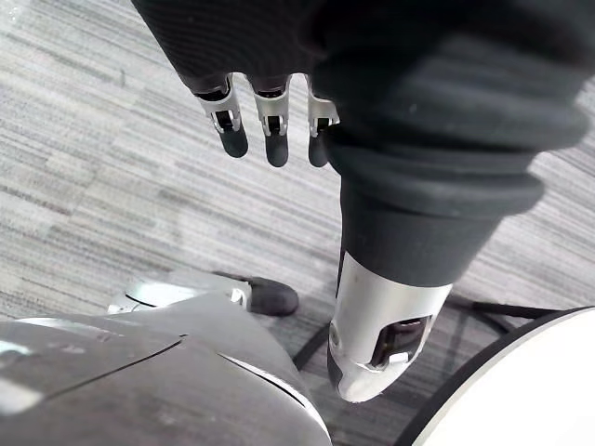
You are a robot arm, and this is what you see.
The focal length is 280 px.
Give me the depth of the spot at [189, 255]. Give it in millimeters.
~559 millimeters
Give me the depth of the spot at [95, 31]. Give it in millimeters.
~592 millimeters
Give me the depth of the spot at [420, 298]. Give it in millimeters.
~81 millimeters
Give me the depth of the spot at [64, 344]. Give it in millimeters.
~115 millimeters
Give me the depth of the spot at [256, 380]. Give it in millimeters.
~143 millimeters
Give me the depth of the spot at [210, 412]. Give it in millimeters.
~109 millimeters
